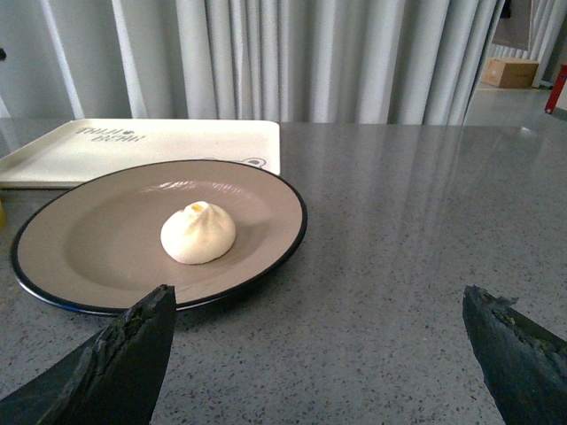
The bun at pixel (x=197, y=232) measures 58 millimetres across.
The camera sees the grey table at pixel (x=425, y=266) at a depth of 317 millimetres.
